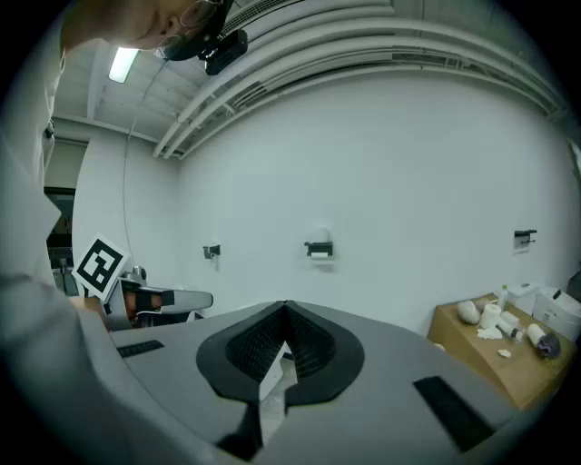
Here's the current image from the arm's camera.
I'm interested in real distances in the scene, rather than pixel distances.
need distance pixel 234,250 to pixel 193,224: Approximately 0.83 m
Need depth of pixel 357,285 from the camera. Approximately 0.81 m
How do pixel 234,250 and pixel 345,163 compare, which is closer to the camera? Pixel 345,163
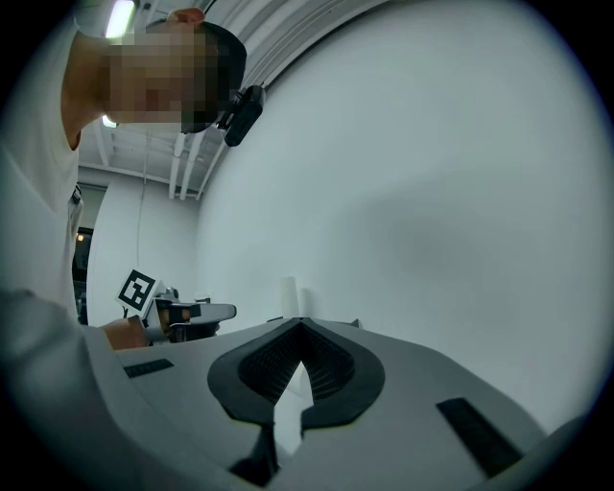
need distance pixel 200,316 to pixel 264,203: Approximately 0.45 m
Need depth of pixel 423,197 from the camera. Approximately 0.20 m
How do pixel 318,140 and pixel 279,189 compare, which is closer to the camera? Pixel 318,140
